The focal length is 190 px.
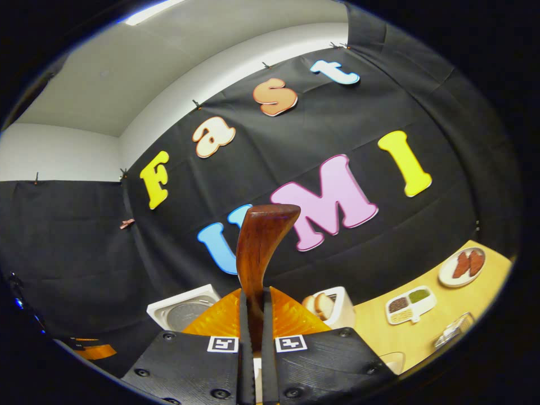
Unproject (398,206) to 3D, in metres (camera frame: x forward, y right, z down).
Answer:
(0.586, 0.519, 0.015)

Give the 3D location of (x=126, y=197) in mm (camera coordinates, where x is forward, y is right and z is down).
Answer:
(861, -894, -45)

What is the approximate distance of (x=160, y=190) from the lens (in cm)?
85.7

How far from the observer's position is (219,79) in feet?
3.353

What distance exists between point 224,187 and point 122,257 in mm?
795

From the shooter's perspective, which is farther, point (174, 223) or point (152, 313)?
point (174, 223)

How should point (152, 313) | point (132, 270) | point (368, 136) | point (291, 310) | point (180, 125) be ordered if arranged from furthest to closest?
point (180, 125) → point (132, 270) → point (368, 136) → point (152, 313) → point (291, 310)

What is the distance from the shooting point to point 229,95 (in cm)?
87.3

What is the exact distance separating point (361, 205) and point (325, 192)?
156 mm

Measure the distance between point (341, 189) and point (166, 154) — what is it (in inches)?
37.47

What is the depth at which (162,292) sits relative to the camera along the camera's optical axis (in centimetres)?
74.0

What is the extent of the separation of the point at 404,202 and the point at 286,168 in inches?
20.94

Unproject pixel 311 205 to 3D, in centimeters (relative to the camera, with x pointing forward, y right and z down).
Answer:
(70.3, 16.7, 1.3)

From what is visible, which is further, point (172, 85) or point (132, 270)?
point (172, 85)

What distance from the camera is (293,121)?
2.432 feet

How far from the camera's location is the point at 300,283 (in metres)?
0.693

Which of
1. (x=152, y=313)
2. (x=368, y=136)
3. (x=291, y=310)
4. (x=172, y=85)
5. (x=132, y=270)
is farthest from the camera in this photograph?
(x=172, y=85)

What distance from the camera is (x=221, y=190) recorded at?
832mm

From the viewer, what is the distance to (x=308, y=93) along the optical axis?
2.366 feet

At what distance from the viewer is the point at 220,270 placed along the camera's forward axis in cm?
78.9

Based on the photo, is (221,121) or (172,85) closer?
(221,121)

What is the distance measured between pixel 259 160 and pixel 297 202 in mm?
277

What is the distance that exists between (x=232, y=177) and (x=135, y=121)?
4.025 ft
